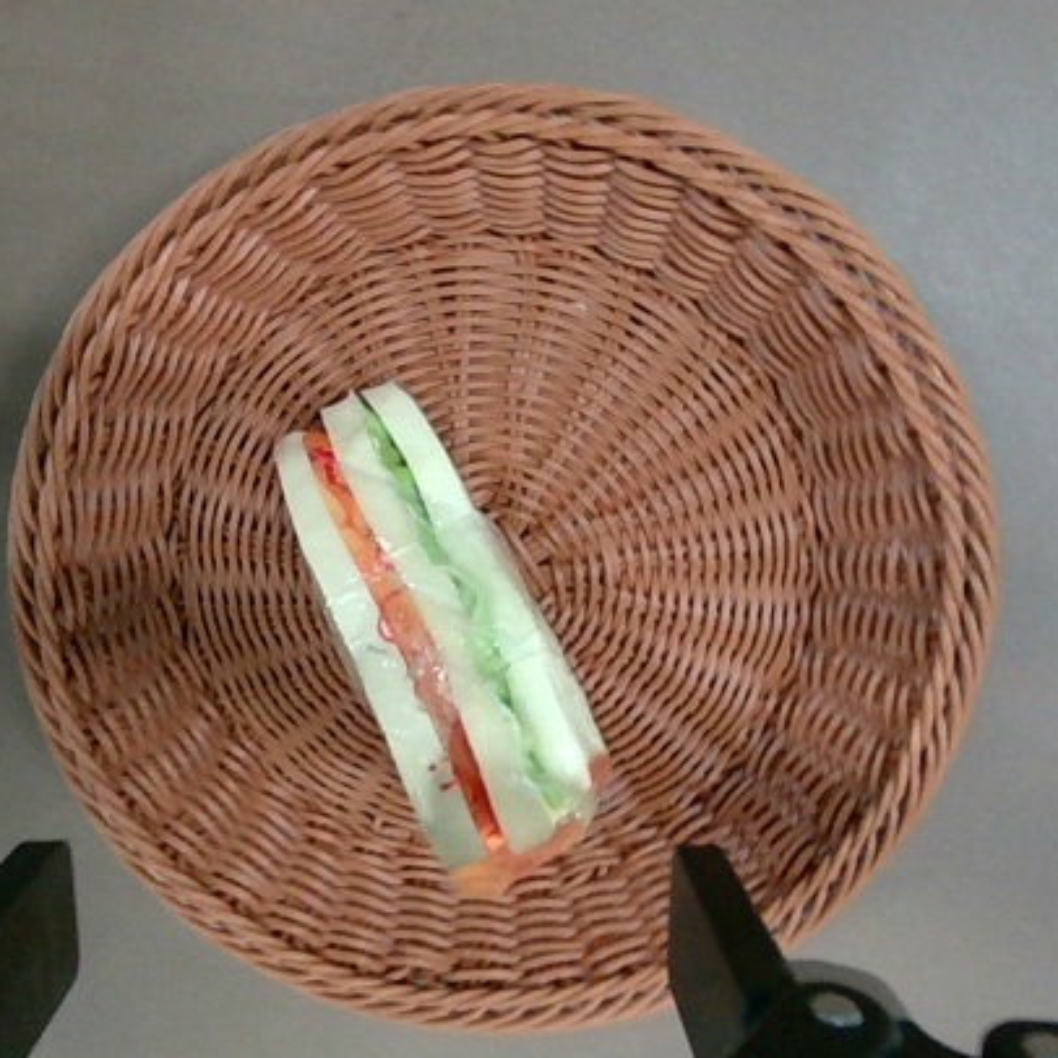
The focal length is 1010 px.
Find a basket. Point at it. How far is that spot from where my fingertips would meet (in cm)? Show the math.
Where the fingertips would meet: at (380, 858), depth ≈ 16.3 cm
Basket: at (684, 379), depth ≈ 32.0 cm
Ahead = object depth - fingertip depth = 32.0 - 16.3 = 15.7 cm
Right of the fingertips ≈ 8.5 cm
Down from the fingertips ≈ -10.2 cm
Total distance = √(ahead² + right² + down²) = √(15.7² + 8.5² + (-10.2)²) = 20.6 cm
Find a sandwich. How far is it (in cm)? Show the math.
Pixel: (462, 671)
Opposite edges: (354, 676), (530, 598)
Apparent size = √((530 - 354)² + (676 - 598)²) = 193 px
True size ≈ 5.1 cm
Depth = focal length · true size / apparent size = 1010 · 5.1 / 193 = 26.7 cm
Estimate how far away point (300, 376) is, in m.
0.329
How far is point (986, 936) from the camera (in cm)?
37.6
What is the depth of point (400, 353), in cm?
32.5
